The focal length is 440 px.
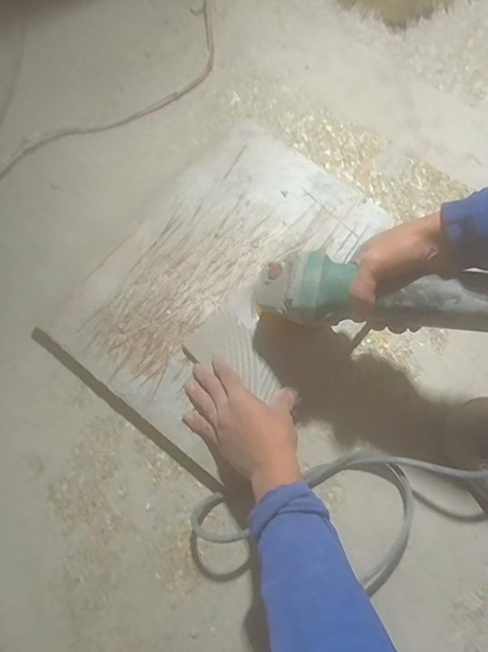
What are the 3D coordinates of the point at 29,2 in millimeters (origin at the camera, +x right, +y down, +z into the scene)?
(-351, -529, 719)

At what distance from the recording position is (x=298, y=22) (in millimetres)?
747

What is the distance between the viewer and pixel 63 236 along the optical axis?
0.620m

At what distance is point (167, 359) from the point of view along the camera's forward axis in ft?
1.797

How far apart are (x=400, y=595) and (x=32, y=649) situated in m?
0.405

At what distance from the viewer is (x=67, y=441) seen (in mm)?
537

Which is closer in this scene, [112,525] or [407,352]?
[112,525]

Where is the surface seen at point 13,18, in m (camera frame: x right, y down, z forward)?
(-0.379, -0.504, 0.722)

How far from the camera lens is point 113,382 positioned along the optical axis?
53.8cm

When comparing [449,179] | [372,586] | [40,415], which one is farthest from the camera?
[449,179]

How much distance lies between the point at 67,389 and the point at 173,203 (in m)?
0.287

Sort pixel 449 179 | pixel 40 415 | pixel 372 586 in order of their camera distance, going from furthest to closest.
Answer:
pixel 449 179 > pixel 40 415 > pixel 372 586

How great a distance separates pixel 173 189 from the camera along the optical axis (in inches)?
24.30

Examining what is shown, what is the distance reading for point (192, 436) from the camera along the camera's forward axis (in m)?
0.517

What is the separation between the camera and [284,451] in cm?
42.1

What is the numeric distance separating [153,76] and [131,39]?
0.088 m

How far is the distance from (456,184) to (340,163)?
6.86 inches

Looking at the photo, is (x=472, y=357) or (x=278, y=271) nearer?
(x=278, y=271)

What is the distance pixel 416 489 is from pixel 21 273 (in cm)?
57.6

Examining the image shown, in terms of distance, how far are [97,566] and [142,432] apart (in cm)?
15.2

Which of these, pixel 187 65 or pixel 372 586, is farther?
pixel 187 65

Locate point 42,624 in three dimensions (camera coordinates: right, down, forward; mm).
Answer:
(-218, 323, 477)

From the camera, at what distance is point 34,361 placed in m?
0.565
